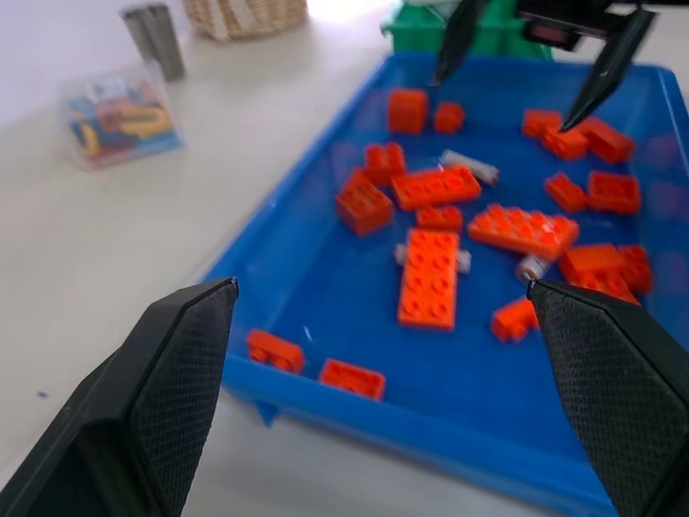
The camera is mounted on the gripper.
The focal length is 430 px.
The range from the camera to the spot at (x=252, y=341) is 22.3cm.
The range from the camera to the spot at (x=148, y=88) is 43.3cm.
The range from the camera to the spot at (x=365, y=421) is 14.8cm.
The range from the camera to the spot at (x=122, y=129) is 41.0cm.
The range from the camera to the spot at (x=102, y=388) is 5.8cm.
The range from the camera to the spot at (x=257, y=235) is 22.4cm.
